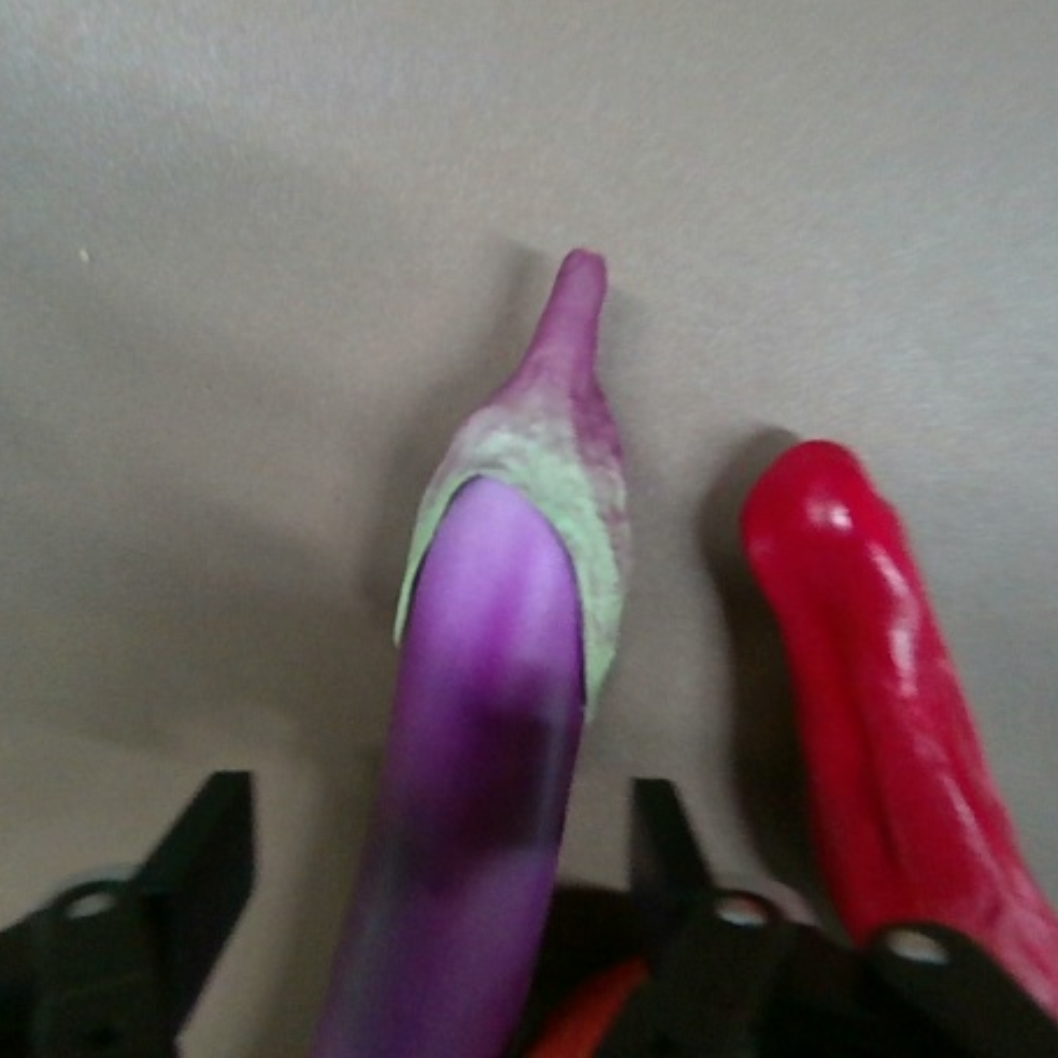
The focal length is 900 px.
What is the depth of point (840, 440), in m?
0.173
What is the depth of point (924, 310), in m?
0.168
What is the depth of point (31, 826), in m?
0.188
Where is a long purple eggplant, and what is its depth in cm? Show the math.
Position in the image: (519, 559)
Opposite edges: (404, 645), (598, 683)
Apparent span = sqrt((598 - 404)**2 + (683 - 645)**2) = 198 px
Real span ~ 3.4 cm
Depth = focal length * real span / apparent span = 900 * 3.4 / 198 = 15.5 cm
